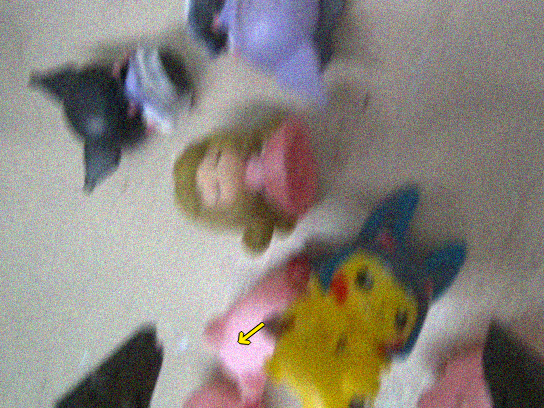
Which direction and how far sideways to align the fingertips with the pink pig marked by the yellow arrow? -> Left: 0.032 m.
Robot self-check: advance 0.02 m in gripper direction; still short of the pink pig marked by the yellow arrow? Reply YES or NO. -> YES.
